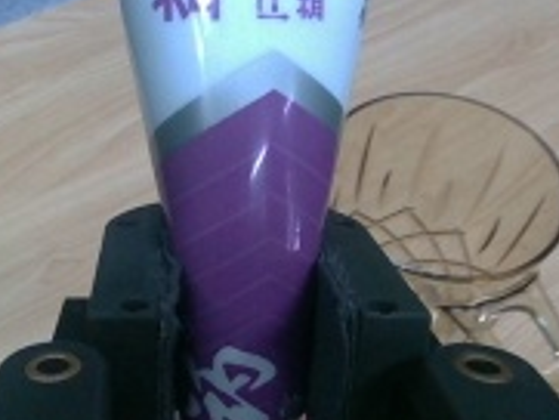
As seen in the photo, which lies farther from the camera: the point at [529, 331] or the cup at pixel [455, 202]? The cup at pixel [455, 202], it's more distant.
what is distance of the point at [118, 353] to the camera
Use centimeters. Roughly 7.4 centimeters from the viewpoint.
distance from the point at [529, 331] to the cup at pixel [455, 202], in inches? Around 3.2 inches, point to point.
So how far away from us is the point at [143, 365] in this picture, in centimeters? About 7.5 centimeters.
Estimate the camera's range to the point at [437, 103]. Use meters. Depth: 0.252 meters.
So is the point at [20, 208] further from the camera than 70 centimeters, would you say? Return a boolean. False
